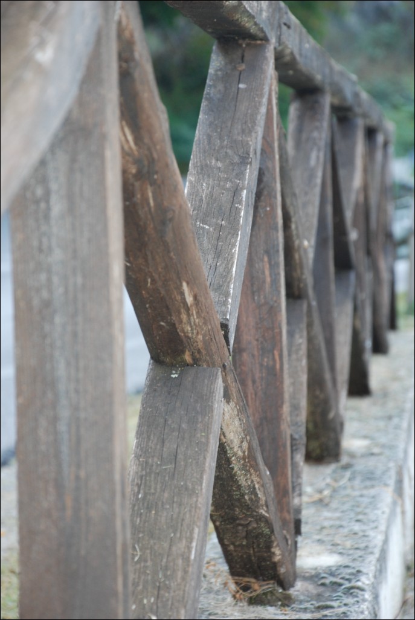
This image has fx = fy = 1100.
**Please determine how far apart pixel (92, 237) and pixel (115, 503) are. Use feet. A rough figure will do.**
About 1 foot.

**How far back from the lens is the wooden plank at (72, 358) in feet? A rough figure will do.**
About 4 feet.

**How far does the camera sit from pixel (90, 469) in feet? A rough figure will do.**
About 4 feet.

**Estimate the distance from the camera to the vertical wooden post at (266, 327). Use feet. A rough figure will do.**
About 6 feet.

**Is distance camera to pixel (0, 200) smaller than 5.1 feet? (yes/no)**
Yes.

